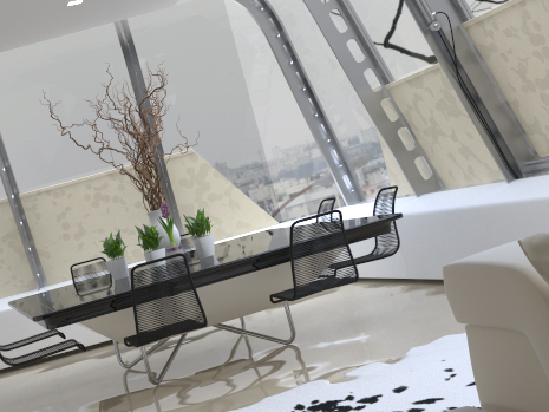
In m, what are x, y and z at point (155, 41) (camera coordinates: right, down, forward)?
(-1.20, -1.64, 10.45)

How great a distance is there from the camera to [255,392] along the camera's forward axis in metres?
6.16

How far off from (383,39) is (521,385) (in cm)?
657

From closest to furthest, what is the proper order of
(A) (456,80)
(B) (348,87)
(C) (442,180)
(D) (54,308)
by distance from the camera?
1. (D) (54,308)
2. (A) (456,80)
3. (C) (442,180)
4. (B) (348,87)

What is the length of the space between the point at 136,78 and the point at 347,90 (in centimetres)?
207

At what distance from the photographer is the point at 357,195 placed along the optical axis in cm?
1115

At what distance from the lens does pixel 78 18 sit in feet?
28.2

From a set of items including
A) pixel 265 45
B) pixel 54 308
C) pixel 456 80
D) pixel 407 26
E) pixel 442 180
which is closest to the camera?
pixel 54 308

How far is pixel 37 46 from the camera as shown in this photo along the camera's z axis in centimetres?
1017

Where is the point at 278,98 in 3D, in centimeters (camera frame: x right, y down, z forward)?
(3, -111, 1081)

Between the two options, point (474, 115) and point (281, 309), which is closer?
point (474, 115)

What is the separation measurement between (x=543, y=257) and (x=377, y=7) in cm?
671

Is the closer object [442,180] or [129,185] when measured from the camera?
[442,180]

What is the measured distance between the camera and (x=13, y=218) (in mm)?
10695

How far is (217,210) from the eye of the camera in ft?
36.0

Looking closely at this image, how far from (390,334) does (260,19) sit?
14.4ft

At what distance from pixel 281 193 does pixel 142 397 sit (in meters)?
4.45

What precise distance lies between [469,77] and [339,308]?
2.33 meters

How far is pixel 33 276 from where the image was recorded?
1066cm

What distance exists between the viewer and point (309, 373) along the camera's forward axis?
632 centimetres

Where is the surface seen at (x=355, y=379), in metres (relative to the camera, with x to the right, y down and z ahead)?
(0.44, 0.95, 5.77)

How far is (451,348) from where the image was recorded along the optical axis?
19.4ft

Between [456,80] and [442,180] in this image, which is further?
[442,180]
